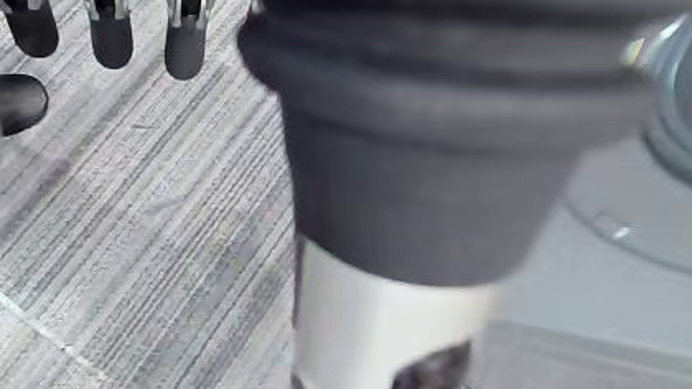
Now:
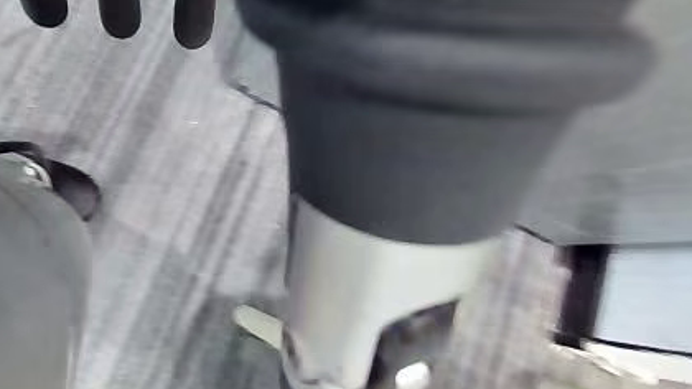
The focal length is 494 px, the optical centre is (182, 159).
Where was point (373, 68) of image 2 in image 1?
on the gripper
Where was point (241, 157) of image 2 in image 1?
hidden
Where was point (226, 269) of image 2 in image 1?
out of view
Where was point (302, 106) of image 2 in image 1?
on the gripper
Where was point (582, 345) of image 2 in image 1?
out of view
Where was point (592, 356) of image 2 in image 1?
out of view
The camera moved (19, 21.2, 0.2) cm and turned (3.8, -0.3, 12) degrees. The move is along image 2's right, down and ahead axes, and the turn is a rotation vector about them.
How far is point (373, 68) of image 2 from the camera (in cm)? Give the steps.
In image 1: it moves with the camera, so can't triangulate
Depth ≈ 5.5 cm
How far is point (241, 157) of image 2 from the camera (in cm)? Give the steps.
In image 1: hidden, so can't triangulate
Depth ≈ 60.1 cm
